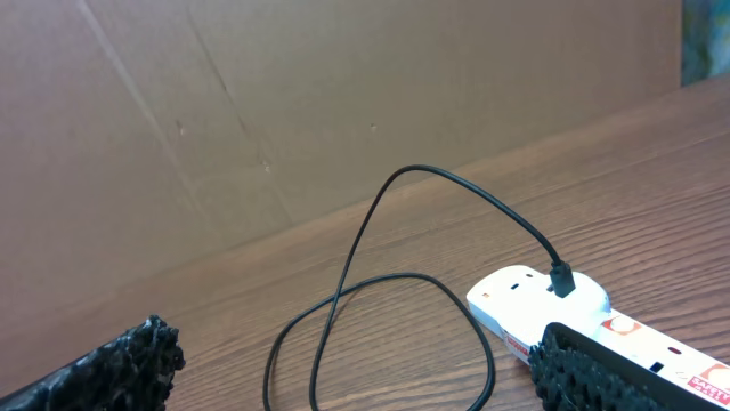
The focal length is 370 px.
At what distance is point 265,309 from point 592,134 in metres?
0.54

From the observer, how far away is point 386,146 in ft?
2.01

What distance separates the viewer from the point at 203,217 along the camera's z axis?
0.66 metres

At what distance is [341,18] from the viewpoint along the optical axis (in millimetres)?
536

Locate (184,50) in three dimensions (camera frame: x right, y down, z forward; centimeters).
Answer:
(-26.7, -23.0, 55.3)

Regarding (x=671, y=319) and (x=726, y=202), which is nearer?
(x=671, y=319)

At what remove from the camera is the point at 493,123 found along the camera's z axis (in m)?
0.60

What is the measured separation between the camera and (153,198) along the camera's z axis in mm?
646

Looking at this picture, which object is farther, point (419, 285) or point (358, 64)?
point (358, 64)

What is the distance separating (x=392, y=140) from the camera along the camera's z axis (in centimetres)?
60.9

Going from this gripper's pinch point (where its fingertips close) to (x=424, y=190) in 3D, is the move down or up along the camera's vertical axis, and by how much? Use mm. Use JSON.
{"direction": "up", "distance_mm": 57}

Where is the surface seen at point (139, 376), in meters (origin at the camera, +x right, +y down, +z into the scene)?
(-0.047, 0.036, 0.077)

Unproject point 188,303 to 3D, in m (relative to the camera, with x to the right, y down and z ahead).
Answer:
(-0.260, 0.150, 0.555)

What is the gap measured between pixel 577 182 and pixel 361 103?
0.33 metres

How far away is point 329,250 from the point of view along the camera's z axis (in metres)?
0.54

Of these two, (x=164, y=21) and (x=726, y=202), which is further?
(x=164, y=21)

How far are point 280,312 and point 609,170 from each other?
444 mm

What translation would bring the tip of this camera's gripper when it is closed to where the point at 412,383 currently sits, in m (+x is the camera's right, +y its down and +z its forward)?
(0.041, 0.110, 0.203)

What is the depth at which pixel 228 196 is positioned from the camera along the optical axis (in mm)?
646

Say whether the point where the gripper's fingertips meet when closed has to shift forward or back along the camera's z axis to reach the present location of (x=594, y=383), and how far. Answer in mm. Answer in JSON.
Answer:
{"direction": "back", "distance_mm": 22}

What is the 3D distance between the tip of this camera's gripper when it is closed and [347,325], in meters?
0.30

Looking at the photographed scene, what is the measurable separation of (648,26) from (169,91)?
73.2 centimetres

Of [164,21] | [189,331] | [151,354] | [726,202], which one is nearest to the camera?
[151,354]

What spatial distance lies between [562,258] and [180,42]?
0.58 meters

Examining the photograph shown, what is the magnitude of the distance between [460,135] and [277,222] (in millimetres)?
349

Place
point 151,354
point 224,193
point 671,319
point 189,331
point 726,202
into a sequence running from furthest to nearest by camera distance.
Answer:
point 224,193 → point 189,331 → point 726,202 → point 671,319 → point 151,354

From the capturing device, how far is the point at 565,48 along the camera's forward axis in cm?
55.3
